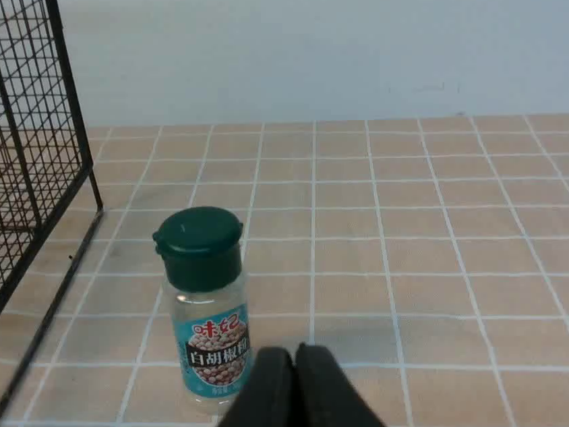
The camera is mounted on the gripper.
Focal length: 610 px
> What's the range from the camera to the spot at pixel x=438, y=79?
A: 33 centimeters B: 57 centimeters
B
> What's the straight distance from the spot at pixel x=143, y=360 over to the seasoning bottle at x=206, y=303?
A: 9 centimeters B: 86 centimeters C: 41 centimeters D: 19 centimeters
A
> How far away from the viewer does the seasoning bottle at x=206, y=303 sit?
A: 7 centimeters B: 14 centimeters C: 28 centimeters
C
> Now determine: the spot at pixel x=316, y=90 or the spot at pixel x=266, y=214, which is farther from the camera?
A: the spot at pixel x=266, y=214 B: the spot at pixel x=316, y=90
B
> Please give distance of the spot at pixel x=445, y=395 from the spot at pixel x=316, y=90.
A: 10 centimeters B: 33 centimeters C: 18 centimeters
B
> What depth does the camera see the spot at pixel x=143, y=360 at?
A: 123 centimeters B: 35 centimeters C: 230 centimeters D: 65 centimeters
B
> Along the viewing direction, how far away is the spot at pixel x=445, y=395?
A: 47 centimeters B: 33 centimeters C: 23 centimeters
B
